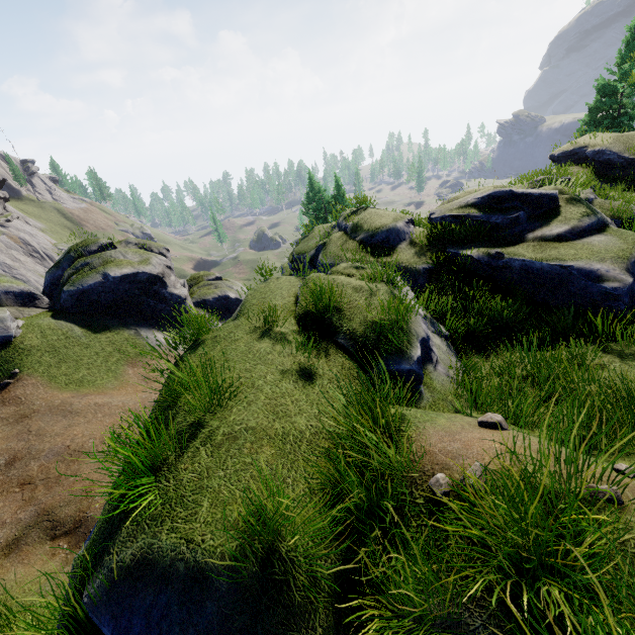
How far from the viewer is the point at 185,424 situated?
12.9ft

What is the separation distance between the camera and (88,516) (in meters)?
7.61

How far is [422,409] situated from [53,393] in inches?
543

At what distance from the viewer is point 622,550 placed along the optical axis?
2.12m

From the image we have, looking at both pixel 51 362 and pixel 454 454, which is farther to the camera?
pixel 51 362

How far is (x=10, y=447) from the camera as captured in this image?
9.89 metres

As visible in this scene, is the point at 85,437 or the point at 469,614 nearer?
the point at 469,614

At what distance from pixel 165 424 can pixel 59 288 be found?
53.0ft

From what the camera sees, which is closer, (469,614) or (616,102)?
(469,614)

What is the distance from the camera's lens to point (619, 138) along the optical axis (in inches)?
738

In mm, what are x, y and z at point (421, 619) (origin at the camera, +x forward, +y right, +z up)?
(2458, 793, -2312)

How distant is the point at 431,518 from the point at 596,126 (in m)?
40.2

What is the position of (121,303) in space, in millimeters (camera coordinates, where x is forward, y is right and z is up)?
(16944, -10222, 702)

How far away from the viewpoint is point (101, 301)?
1612cm

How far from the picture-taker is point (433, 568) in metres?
2.59

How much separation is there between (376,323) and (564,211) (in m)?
7.31

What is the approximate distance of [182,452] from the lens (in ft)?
11.5

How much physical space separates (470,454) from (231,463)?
237 cm

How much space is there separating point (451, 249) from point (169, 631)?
10.3 m

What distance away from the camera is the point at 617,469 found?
2914 millimetres

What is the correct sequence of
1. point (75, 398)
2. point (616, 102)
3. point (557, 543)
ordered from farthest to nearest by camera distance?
point (616, 102)
point (75, 398)
point (557, 543)

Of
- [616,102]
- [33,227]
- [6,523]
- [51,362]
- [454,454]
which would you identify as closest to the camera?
[454,454]

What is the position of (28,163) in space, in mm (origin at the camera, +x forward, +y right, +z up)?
(72695, -64456, 34382)
